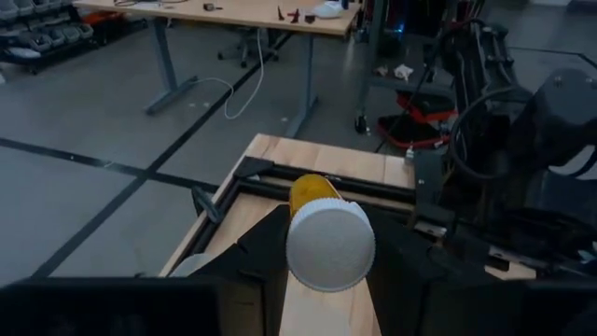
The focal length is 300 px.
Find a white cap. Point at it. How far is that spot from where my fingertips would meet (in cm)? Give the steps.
Where the fingertips would meet: pixel (328, 223), depth: about 11.0 cm
White cap: pixel (330, 242), depth: about 8.4 cm
Forward = object depth - fingertip depth = 8.4 - 11.0 = -2.6 cm
Right of the fingertips: about -0.2 cm
Down from the fingertips: about 0.1 cm
Total distance = sqrt(forward^2 + right^2 + down^2) = sqrt((-2.6)^2 + (-0.2)^2 + 0.1^2) = 2.6 cm
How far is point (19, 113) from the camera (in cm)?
236.4
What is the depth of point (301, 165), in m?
0.616
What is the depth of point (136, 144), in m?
2.063
